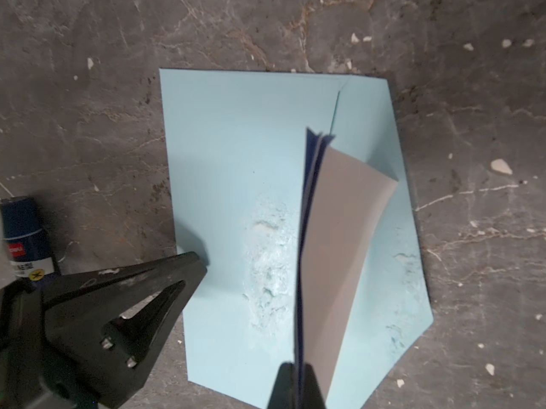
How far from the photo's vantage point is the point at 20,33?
20.6cm

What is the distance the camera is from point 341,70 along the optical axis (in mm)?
135

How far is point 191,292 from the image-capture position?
192mm

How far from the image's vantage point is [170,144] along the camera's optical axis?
0.183m

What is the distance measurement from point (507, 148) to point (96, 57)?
0.750ft

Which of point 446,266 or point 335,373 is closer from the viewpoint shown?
point 446,266

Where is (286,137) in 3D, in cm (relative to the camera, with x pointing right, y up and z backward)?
(0.8, 3.3, -15.3)

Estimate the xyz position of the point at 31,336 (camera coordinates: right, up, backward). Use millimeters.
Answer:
(-116, -60, -148)

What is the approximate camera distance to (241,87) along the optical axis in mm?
156

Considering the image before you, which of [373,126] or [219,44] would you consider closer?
[373,126]

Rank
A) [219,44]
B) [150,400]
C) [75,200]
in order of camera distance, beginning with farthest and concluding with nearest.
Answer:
[150,400] > [75,200] > [219,44]

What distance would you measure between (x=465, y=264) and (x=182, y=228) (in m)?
0.171

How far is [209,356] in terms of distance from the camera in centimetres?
22.4

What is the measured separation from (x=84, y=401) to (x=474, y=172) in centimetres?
21.8

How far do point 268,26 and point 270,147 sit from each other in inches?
2.14

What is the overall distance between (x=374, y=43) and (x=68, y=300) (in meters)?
0.195

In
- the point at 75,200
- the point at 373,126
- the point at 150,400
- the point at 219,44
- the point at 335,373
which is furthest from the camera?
the point at 150,400

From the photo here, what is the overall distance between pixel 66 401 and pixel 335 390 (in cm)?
14.9

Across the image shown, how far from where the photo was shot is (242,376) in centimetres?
21.7

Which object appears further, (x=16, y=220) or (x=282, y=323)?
(x=16, y=220)

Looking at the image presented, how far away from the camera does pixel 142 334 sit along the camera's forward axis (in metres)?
0.186

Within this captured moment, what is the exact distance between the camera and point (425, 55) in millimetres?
120

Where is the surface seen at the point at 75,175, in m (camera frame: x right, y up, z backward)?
(-0.143, 0.020, -0.225)
